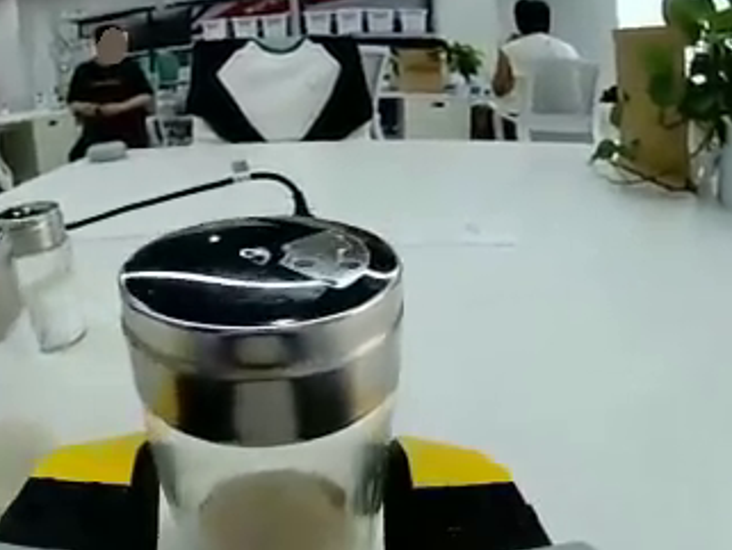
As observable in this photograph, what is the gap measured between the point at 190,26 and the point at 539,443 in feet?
12.824

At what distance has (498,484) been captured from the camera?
0.289ft

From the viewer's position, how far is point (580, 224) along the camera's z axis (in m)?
0.482

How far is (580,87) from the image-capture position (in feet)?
6.958

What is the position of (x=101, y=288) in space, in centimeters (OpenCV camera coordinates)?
(-20.3, 1.4, 33.3)

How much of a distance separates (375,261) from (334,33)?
488.7cm

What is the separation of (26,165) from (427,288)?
11.123ft

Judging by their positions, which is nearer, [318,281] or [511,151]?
[318,281]

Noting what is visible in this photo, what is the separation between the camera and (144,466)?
8.9 cm

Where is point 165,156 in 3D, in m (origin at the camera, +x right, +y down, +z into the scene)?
(-0.391, -0.232, 0.866)

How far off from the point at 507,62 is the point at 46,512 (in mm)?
2641

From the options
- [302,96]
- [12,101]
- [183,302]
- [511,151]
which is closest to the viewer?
[183,302]

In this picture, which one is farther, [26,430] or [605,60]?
[605,60]

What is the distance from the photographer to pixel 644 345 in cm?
27.1

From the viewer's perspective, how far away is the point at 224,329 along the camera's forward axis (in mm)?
68

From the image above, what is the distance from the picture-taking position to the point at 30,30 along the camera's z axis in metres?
4.213

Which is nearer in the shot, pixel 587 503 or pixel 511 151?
pixel 587 503

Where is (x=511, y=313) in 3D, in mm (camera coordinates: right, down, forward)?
(99, 27, 315)

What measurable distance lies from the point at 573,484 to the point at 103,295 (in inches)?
12.97

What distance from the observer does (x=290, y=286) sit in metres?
0.079

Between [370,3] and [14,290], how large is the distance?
5.017 m

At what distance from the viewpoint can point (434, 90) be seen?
2.691m

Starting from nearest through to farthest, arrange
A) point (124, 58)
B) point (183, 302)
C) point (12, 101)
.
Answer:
point (183, 302) → point (124, 58) → point (12, 101)
